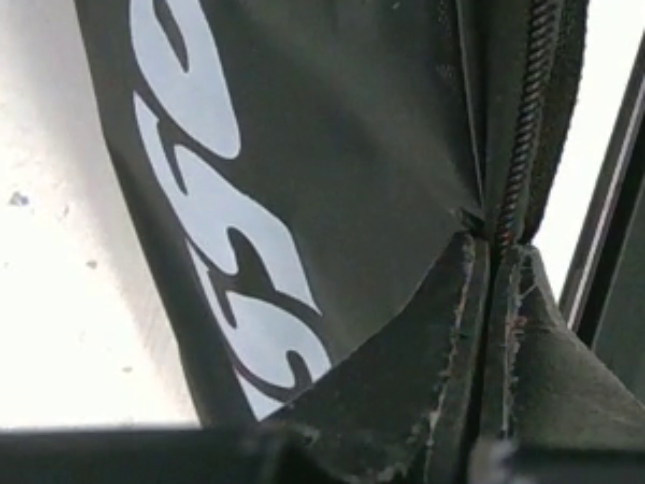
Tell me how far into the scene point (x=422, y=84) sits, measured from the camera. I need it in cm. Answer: The camera is 13.6 centimetres from point (x=422, y=84).
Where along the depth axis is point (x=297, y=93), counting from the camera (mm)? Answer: Somewhere near 186 millimetres.
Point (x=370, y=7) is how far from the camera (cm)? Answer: Roughly 14.5 centimetres.
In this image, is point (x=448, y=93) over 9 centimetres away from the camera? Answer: Yes.
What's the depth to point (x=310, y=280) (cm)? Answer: About 21.2 centimetres from the camera.
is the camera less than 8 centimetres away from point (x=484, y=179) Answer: No.
